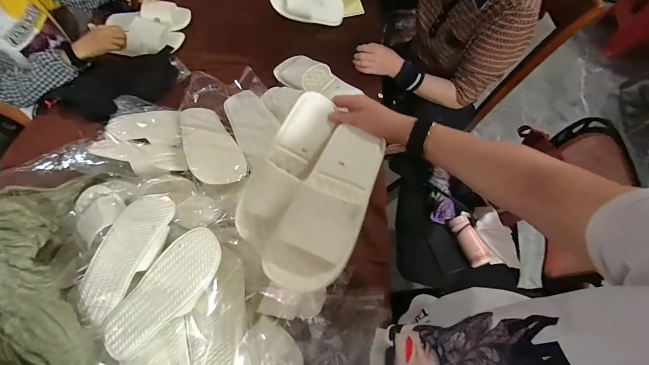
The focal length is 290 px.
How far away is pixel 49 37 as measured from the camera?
91.7 centimetres

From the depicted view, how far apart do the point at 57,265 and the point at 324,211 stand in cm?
57.8

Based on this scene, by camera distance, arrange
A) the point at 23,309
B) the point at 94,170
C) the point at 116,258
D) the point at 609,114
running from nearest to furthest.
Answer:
1. the point at 23,309
2. the point at 116,258
3. the point at 94,170
4. the point at 609,114

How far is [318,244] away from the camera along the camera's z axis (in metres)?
0.377

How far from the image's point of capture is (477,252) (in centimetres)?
86.9

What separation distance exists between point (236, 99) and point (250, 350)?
1.863 ft

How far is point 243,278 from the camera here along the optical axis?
1.637 ft

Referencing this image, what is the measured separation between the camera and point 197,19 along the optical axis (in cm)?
92.8

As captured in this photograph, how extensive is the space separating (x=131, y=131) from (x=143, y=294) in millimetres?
403

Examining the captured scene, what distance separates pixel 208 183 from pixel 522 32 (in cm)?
79.6

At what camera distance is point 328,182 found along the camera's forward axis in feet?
1.424

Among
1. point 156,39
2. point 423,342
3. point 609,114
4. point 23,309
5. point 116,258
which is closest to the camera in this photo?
point 423,342

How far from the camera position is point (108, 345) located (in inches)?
17.38

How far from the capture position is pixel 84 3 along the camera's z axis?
3.258 ft

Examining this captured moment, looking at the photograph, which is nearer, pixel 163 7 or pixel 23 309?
pixel 23 309

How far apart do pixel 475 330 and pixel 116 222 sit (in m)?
0.569

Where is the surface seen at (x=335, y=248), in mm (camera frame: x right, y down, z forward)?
(15, 87, 374)

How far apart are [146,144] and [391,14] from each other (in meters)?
1.396

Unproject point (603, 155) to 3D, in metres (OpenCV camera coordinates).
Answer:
(0.710, -0.069, 0.727)

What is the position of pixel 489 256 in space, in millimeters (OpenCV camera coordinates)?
(508, 226, 877)

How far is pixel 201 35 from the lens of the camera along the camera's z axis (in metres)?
0.898

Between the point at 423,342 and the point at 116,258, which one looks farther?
the point at 116,258
